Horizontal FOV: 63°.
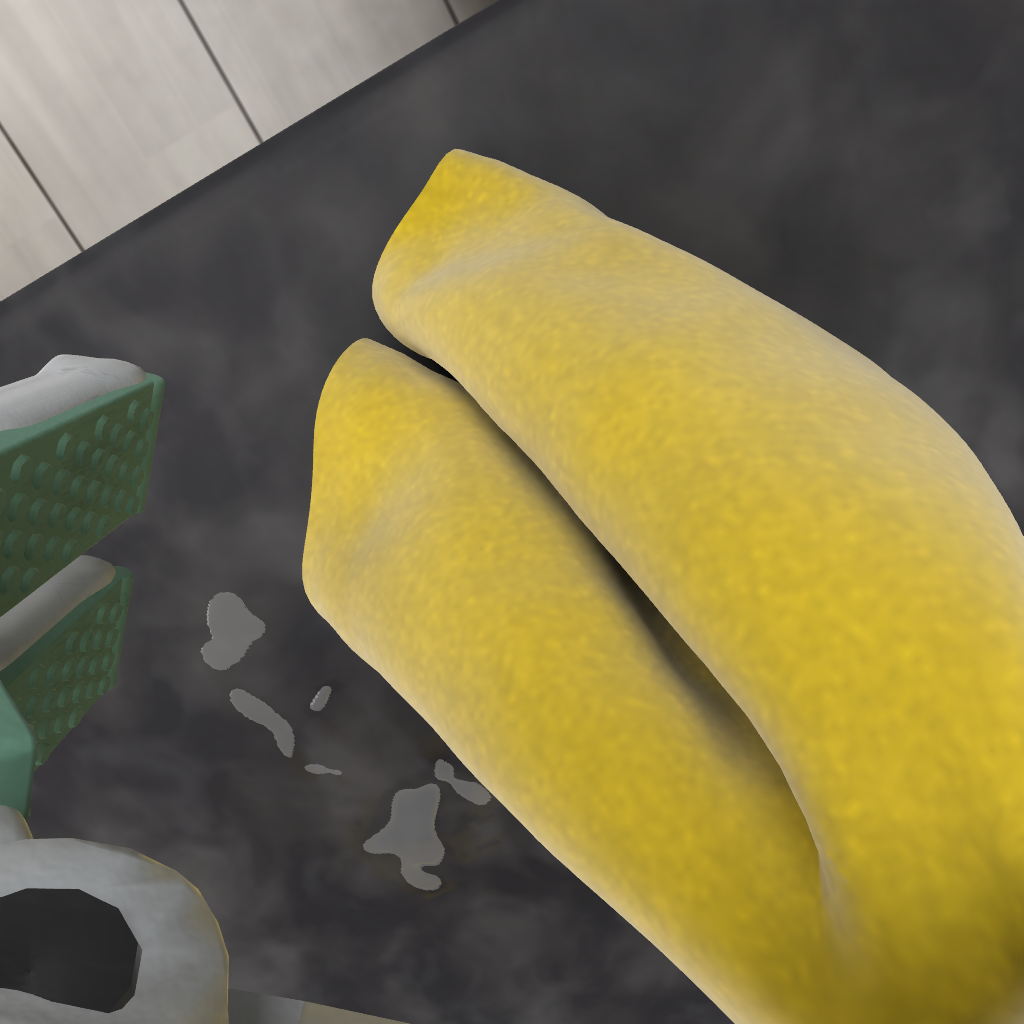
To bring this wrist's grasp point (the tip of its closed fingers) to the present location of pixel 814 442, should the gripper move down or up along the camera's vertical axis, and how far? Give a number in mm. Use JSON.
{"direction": "up", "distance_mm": 29}

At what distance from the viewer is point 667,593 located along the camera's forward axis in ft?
0.392

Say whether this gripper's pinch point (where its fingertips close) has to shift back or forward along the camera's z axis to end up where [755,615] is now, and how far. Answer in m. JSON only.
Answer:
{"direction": "back", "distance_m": 0.022}

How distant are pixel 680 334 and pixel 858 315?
0.367ft

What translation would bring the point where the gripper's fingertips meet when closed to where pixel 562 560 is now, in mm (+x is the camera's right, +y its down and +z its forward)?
(10, -11, 19)

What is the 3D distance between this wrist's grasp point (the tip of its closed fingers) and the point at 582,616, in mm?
15

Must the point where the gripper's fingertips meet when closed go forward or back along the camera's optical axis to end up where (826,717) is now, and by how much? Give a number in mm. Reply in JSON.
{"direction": "back", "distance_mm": 31}

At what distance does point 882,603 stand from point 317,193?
0.180 m

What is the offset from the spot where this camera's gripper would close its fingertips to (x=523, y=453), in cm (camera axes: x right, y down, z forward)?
(0.4, -3.2, 4.9)

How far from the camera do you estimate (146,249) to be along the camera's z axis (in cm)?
22.5

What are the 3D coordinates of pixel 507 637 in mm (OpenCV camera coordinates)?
(-1, 20, 134)

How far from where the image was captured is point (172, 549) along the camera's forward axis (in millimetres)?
254

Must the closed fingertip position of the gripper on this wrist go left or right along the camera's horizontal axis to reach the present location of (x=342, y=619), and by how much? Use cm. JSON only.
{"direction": "left", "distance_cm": 3.4}

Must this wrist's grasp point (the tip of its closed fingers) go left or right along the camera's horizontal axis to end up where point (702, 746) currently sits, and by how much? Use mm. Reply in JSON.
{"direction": "right", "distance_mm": 28}

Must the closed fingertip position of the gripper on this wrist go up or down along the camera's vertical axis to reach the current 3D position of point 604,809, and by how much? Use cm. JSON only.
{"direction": "down", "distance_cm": 2.1}

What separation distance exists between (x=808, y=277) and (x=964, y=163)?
0.151 feet

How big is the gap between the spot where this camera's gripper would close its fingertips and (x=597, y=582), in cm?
2.4

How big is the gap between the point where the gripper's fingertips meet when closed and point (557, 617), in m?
0.011

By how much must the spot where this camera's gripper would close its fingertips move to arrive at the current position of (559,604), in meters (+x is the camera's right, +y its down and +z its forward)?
(0.009, -0.004, 0.009)

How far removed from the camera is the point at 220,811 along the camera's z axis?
0.287 metres
